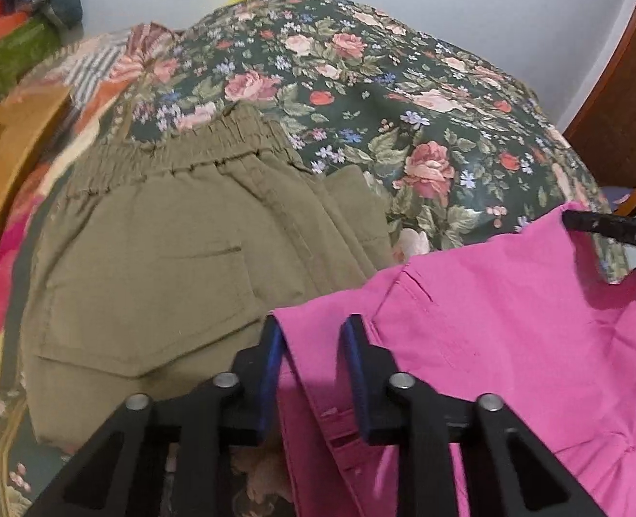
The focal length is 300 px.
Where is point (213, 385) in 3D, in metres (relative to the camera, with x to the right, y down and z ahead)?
(-0.029, 0.036, 0.075)

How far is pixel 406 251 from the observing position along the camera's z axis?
0.586 feet

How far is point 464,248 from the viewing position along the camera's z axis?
0.589 ft

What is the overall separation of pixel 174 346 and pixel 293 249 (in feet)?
0.243

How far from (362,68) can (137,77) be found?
0.332 m

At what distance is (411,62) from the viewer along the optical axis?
0.350 metres

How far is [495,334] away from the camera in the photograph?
137mm

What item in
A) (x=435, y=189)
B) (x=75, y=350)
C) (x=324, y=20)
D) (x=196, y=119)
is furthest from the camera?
(x=324, y=20)

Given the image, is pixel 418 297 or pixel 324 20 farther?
pixel 324 20

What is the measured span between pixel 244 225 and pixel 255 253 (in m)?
0.018

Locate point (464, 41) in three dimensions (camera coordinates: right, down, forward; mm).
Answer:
(762, -1106, 1078)

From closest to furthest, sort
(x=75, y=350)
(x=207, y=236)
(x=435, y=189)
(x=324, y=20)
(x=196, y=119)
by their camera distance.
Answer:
(x=75, y=350), (x=207, y=236), (x=435, y=189), (x=196, y=119), (x=324, y=20)

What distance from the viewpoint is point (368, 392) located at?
3.01 inches

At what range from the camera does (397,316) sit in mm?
135

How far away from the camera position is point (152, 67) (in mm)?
321

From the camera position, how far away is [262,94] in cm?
27.7

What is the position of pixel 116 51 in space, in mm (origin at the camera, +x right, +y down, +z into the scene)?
(-481, -488, 449)

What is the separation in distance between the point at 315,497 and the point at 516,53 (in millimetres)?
1971

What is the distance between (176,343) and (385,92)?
0.287 metres

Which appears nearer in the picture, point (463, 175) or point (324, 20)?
point (463, 175)

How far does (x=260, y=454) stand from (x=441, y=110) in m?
0.324

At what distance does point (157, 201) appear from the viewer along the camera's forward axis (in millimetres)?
144

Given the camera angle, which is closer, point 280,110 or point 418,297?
point 418,297
